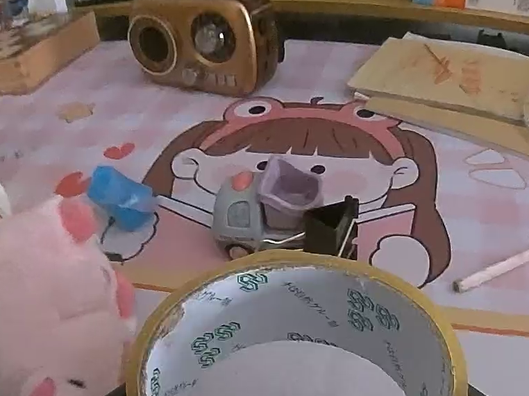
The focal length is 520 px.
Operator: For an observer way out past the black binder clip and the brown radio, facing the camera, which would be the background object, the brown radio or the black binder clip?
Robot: the black binder clip
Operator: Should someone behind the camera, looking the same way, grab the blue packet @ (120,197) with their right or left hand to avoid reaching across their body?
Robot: left
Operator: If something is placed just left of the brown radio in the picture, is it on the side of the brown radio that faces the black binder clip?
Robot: no
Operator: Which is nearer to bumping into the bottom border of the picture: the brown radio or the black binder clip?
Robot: the black binder clip
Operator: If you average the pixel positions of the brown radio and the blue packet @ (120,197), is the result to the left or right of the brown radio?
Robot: left
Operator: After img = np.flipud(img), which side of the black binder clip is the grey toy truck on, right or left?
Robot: left
